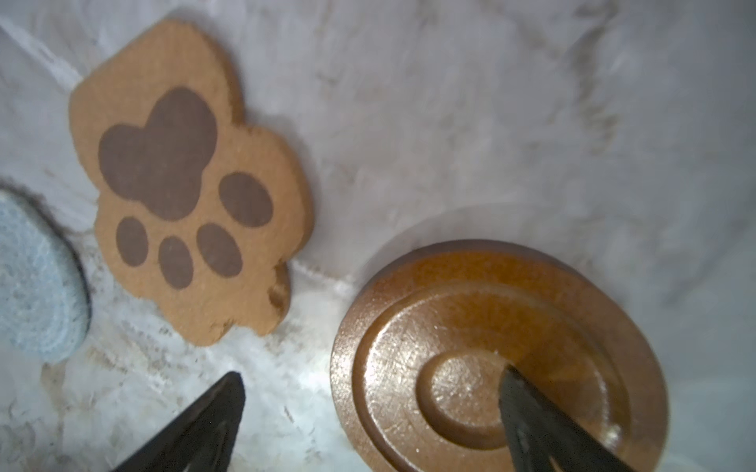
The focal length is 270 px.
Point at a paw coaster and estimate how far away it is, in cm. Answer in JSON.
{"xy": [188, 175], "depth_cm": 10.9}
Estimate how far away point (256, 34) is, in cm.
9.5
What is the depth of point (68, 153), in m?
0.133
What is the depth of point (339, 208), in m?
0.101
